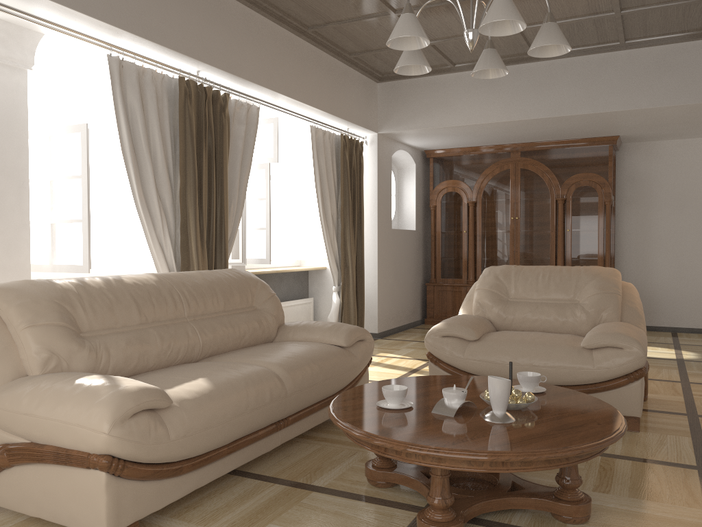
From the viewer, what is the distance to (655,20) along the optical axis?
16.5 ft

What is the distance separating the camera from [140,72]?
3899 mm

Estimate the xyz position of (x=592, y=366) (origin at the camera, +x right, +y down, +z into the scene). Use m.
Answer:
(1.37, 0.59, 3.46)

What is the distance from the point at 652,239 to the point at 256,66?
5276 millimetres

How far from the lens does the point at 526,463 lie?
6.46 feet

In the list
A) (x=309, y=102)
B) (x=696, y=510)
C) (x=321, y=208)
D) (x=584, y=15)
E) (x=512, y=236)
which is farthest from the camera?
(x=512, y=236)

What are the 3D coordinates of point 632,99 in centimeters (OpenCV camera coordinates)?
(261, -152, 563)

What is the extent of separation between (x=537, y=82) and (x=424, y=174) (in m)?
2.41

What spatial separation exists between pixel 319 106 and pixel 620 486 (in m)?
4.10

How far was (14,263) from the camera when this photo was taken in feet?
11.6

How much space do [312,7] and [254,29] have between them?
487 millimetres

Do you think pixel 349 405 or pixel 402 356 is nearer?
pixel 349 405

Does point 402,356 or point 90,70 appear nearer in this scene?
point 90,70

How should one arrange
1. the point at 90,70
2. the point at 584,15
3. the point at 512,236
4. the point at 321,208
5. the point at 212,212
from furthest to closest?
the point at 512,236 → the point at 321,208 → the point at 584,15 → the point at 212,212 → the point at 90,70

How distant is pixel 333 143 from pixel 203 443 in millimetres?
4354

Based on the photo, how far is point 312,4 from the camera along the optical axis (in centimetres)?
468

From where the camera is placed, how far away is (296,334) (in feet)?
12.2

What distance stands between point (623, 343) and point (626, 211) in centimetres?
464

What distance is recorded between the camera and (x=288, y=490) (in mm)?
2596

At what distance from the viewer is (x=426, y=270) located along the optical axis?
27.2 feet

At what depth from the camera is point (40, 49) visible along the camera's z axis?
3.87m

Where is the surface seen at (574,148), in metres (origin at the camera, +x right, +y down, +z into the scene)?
(2.65, -1.37, 7.23)
